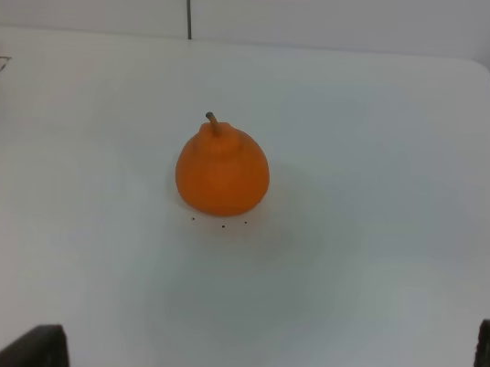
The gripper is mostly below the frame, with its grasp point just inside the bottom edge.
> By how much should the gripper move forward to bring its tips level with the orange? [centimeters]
Approximately 34cm.
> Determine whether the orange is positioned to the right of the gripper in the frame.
No.
